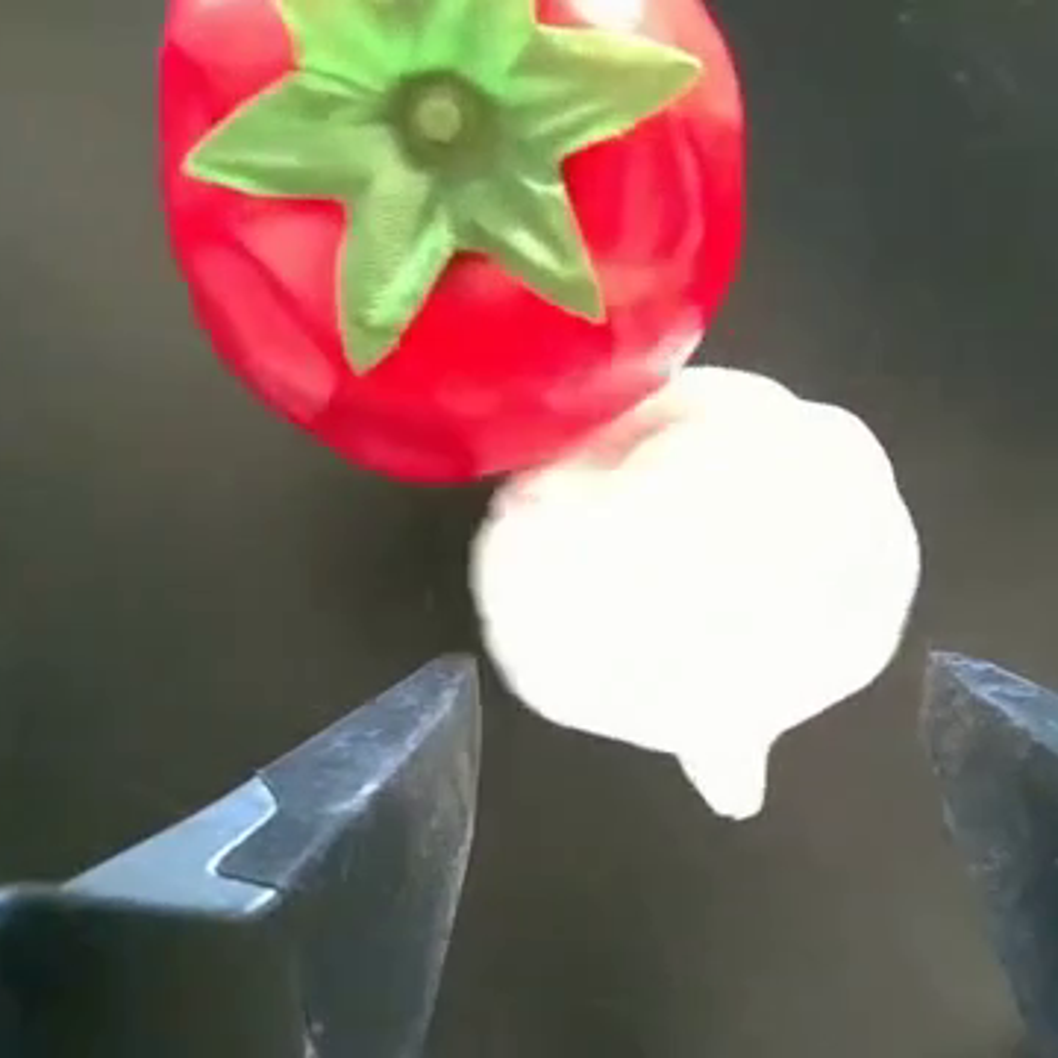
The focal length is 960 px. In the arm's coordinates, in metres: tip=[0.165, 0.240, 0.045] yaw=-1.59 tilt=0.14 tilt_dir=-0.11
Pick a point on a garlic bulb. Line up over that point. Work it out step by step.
Garlic bulb: at (695, 574)
Spot straight below the gripper: (713, 670)
Offset right in the picture ≈ -0.002 m
Offset up in the picture ≈ 0.012 m
Picture right, in the arm's axes = (cos(yaw), sin(yaw)) = (cos(-1.59), sin(-1.59)) = (-0.019, -1.000)
Picture up, in the arm's axes = (-sin(yaw), cos(yaw)) = (1.000, -0.019)
Move = offset right × picture right + offset up × picture up = -0.002 × (-0.019, -1.000) + 0.012 × (1.000, -0.019) = (0.012, 0.002) m
Goal = tip + move = (0.165, 0.240) + (0.012, 0.002) = (0.177, 0.242) m
Distance to move = √(0.012² + 0.002²) = 0.012 m
Lined up before moving (within 0.02 m)? 0.012 < 0.02, so yes
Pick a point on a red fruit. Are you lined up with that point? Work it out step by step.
Red fruit: at (442, 218)
Spot straight below the gripper: (713, 670)
Offset right in the picture ≈ -0.028 m
Offset up in the picture ≈ 0.050 m
Picture right, in the arm's axes = (cos(yaw), sin(yaw)) = (cos(-1.59), sin(-1.59)) = (-0.019, -1.000)
Picture up, in the arm's axes = (-sin(yaw), cos(yaw)) = (1.000, -0.019)
Move = offset right × picture right + offset up × picture up = -0.028 × (-0.019, -1.000) + 0.050 × (1.000, -0.019) = (0.051, 0.027) m
Goal = tip + move = (0.165, 0.240) + (0.051, 0.027) = (0.216, 0.267) m
Distance to move = √(0.051² + 0.027²) = 0.058 m
Lined up (within 0.02 m)? 0.058 ≥ 0.02, so no
